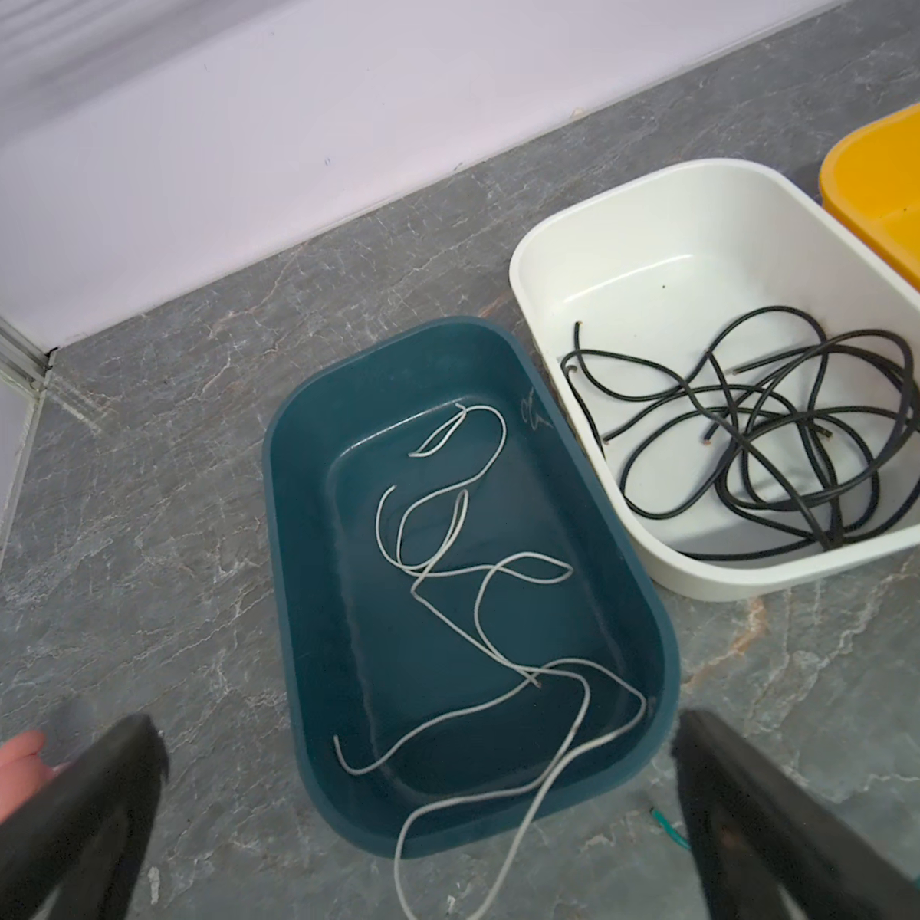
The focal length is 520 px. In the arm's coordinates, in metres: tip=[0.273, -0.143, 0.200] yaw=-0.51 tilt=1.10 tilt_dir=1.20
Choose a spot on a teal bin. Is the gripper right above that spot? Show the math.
Teal bin: at (283, 510)
Where the gripper would land: (495, 798)
Error right in the image ≈ -0.108 m
Error up in the image ≈ 0.136 m
Image right, in the arm's axes = (cos(yaw), sin(yaw)) = (cos(-0.51), sin(-0.51)) = (0.873, -0.488)
Image up, in the arm's axes = (-sin(yaw), cos(yaw)) = (0.488, 0.873)
Move = error right × image right + error up × image up = -0.108 × (0.873, -0.488) + 0.136 × (0.488, 0.873) = (-0.028, 0.171) m
New position = tip + move = (0.273, -0.143) + (-0.028, 0.171) = (0.245, 0.028) m
Distance to move = √((-0.028)² + 0.171²) = 0.173 m
Lined up (within 0.02 m)? 0.173 ≥ 0.02, so no
